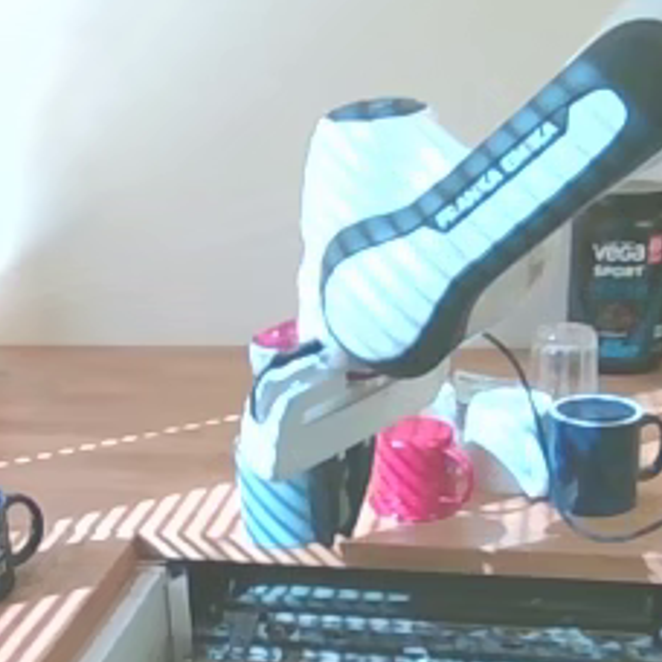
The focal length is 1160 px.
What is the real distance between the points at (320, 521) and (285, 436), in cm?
14.0
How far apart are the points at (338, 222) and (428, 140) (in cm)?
7.6
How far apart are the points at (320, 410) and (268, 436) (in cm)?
5.3
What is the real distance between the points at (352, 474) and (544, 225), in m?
0.342
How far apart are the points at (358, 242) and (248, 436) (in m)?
0.200
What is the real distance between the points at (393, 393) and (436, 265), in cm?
25.5
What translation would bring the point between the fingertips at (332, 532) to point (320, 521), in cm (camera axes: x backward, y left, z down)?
1.4, 1.1, -1.0
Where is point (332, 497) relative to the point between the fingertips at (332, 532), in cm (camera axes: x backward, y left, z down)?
4.5, 0.5, -2.9
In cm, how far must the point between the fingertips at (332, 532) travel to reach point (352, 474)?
6.3
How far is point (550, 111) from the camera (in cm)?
58.3
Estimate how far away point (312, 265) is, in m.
0.803
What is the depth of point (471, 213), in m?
0.623
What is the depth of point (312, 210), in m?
0.779
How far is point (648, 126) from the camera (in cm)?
56.1
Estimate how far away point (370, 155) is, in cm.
74.0
